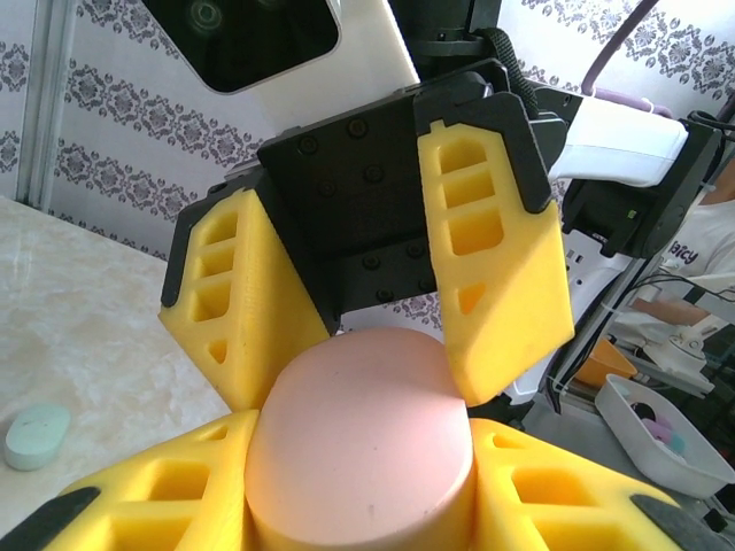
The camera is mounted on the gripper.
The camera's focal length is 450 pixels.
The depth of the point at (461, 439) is 3 in.
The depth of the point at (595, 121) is 11 in.
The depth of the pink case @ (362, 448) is 3 in.
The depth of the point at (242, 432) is 3 in.
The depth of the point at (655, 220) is 16 in.
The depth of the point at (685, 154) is 15 in.
